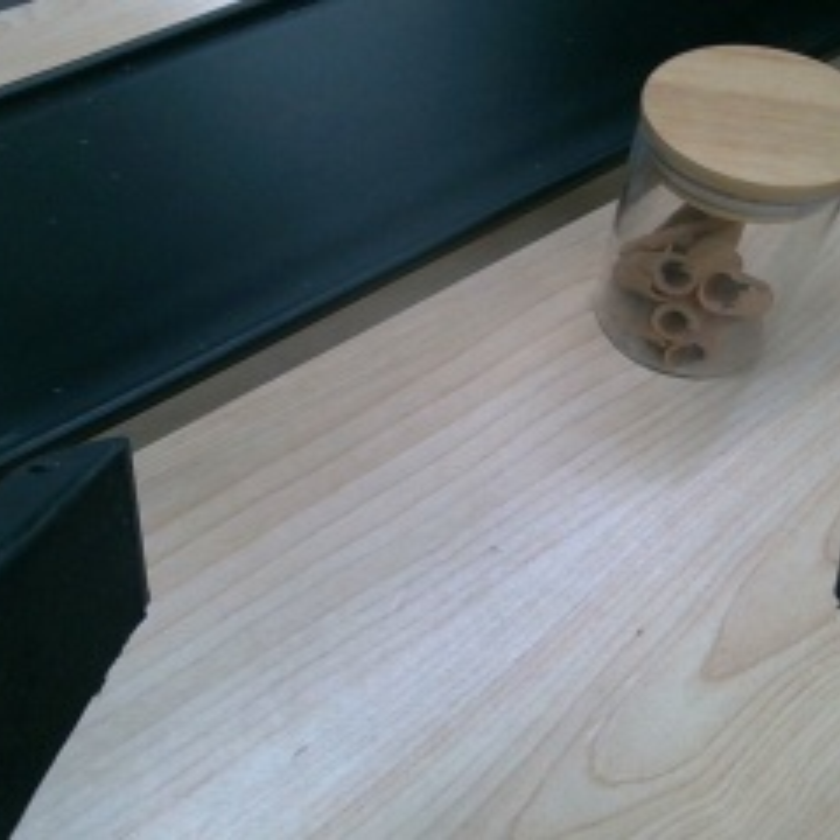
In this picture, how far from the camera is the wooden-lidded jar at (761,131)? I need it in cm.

19.6 centimetres

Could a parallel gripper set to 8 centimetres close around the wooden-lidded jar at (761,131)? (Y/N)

Y

